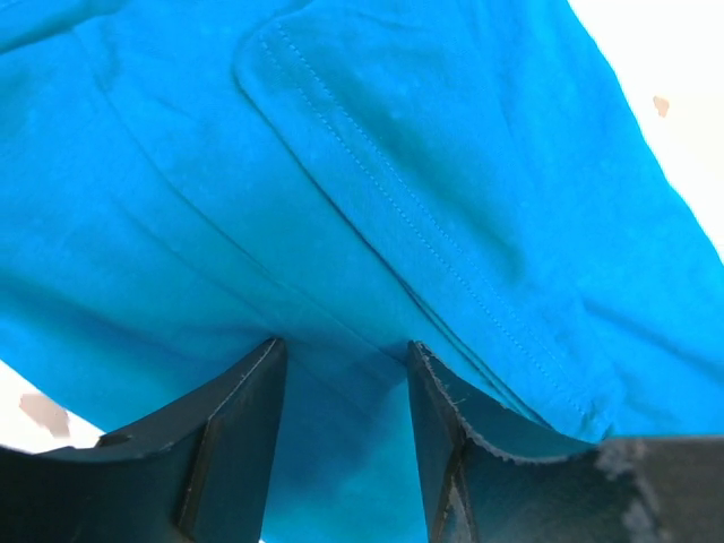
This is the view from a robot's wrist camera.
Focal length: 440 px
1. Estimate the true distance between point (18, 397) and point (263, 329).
Straight line: 78 millimetres.
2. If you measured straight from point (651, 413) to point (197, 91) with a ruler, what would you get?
roughly 207 millimetres
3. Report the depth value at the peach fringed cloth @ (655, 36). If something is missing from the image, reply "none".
none
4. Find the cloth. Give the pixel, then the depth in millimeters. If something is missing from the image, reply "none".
(475, 204), 157 millimetres
